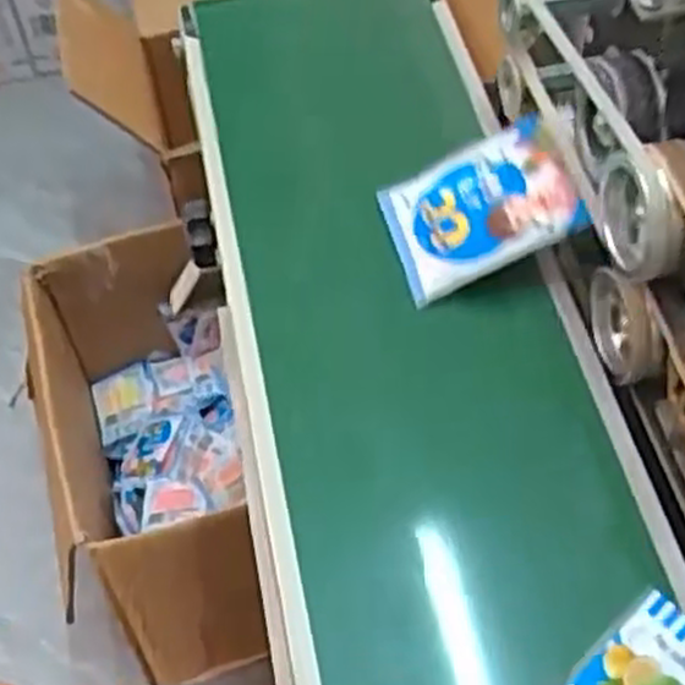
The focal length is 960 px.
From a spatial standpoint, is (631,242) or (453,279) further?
(453,279)

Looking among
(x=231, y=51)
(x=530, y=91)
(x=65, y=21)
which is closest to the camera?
(x=530, y=91)

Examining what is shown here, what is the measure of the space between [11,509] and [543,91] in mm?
985

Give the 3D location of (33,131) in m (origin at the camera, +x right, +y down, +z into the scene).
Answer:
(-0.496, -0.335, 1.585)

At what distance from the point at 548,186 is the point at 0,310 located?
1.122m

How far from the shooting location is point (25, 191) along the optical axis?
5.055ft

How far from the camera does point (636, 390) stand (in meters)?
0.406

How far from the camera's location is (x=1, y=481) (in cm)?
123.9

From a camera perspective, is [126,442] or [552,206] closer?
[552,206]

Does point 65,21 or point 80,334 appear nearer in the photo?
point 80,334

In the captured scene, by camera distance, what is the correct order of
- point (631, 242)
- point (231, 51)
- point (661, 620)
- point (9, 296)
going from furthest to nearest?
point (9, 296) → point (231, 51) → point (631, 242) → point (661, 620)

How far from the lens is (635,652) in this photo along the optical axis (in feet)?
0.724

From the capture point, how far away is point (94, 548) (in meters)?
0.816

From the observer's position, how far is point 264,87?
0.624 metres

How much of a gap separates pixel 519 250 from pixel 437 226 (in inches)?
1.65

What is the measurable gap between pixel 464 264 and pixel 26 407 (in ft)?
3.018

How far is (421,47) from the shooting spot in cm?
60.8

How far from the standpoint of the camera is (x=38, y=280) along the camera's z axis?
1024mm

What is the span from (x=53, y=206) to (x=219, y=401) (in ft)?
1.847

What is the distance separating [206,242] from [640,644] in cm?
37.5

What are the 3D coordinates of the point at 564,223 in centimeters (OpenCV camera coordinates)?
(9.5, -5.0, 41.7)

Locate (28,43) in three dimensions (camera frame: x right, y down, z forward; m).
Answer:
(-0.510, -0.481, 1.618)

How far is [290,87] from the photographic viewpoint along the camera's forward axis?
2.057 ft
